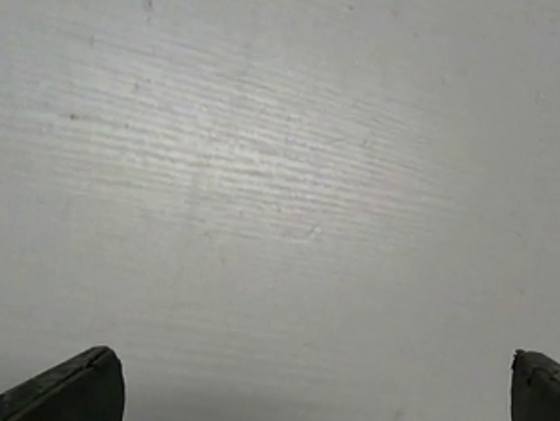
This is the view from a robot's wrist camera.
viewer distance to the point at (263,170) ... 28.2 cm
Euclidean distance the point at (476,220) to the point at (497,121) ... 4.4 cm
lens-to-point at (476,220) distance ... 29.7 cm
